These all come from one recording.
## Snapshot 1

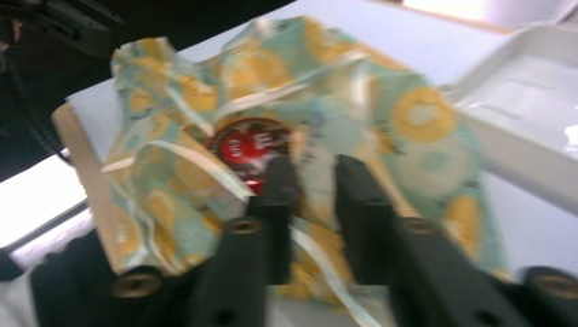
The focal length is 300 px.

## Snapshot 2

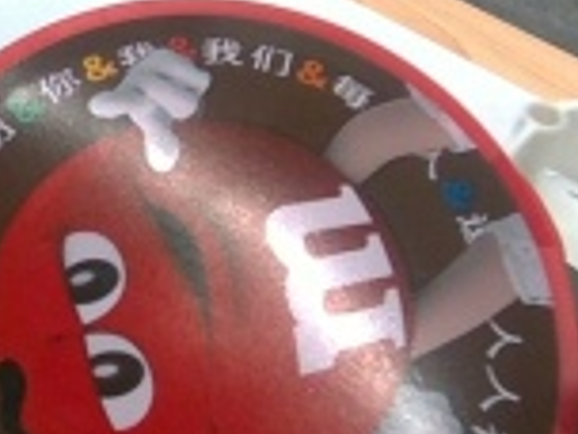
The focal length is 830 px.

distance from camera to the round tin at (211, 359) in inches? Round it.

3

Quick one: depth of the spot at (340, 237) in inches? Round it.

3

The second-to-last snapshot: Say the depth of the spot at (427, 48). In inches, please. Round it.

16

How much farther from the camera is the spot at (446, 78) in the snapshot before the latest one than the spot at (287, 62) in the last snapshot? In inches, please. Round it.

10

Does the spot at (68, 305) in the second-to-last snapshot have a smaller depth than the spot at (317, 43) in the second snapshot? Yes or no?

No

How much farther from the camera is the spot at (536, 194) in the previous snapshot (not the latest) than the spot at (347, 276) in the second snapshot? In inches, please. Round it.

6

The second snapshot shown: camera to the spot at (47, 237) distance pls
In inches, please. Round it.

3

